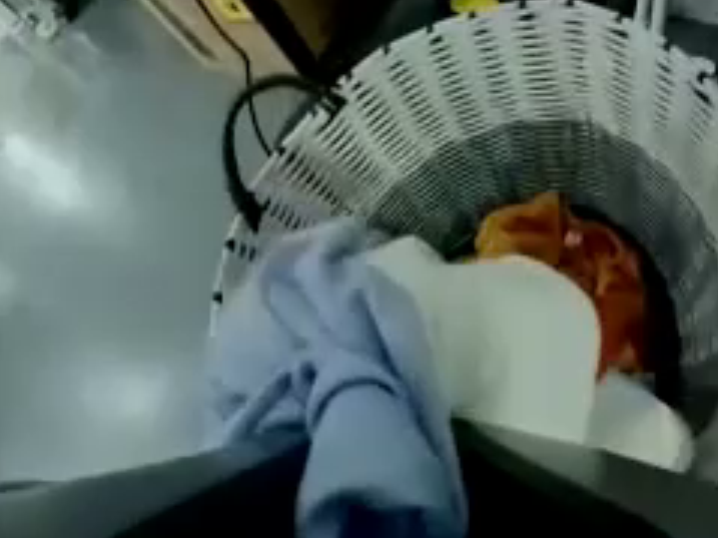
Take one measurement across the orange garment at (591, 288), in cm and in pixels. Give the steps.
Physical size ~ 20.9 cm
Edges: (507, 207), (644, 338)
Size in the image = sqrt((644 - 507)**2 + (338 - 207)**2) = 190 px
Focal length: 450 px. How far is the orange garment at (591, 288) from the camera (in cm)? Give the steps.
Depth = focal length * physical size / size in the image = 450 * 20.9 / 190 = 49.5 cm
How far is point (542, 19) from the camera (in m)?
0.359
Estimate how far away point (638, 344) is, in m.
0.439
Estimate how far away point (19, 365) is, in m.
0.885
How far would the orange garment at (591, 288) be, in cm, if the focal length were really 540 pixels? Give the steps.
Depth = focal length * physical size / size in the image = 540 * 20.9 / 190 = 59.4 cm
